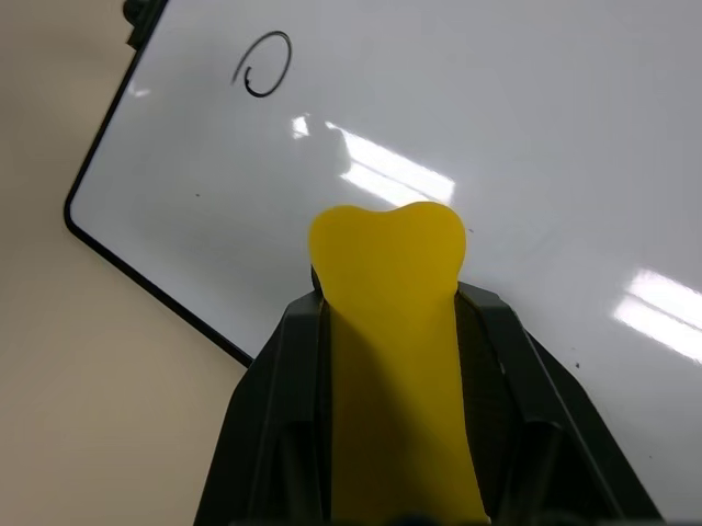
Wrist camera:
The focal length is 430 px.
For this image, determine the depth of the eraser at 389,297. (Unit: centimeters) Digits only. Answer: 8.9
Nearer to camera: the spot at 591,368, or the spot at 258,122? Answer: spot at 591,368
I'd like the distance from the camera to the spot at 351,251. (Unit: centimeters) Digits only. Answer: 9.1
Which of the two, the spot at 496,351 or the spot at 138,263, is further from the camera? Answer: spot at 138,263
For this image, determine the depth of the spot at 113,92. (Unit: centimeters) Digits only. Answer: 21.1
depth from camera for the spot at 245,46
(Unit: centimeters) Digits only. Answer: 18.6
